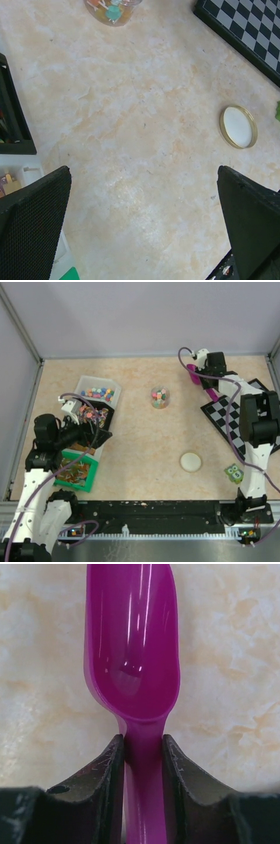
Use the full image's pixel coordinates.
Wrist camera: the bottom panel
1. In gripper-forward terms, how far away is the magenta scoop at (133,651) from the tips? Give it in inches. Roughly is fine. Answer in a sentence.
Only counting the approach direction, the magenta scoop at (133,651) is forward of the fingertip plane by 2 inches.
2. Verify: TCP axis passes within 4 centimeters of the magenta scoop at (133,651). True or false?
true
